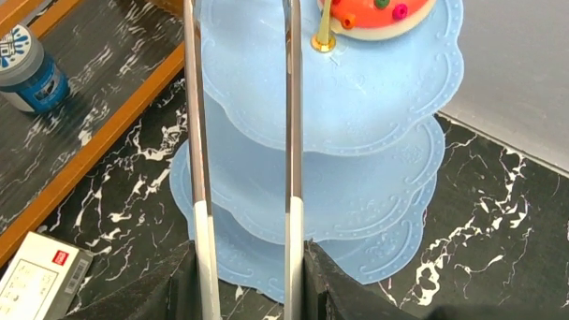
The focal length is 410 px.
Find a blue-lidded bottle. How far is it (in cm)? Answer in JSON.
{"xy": [16, 66], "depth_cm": 38.3}
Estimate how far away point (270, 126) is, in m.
0.216
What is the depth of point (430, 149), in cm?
31.0
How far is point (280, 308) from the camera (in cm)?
38.1
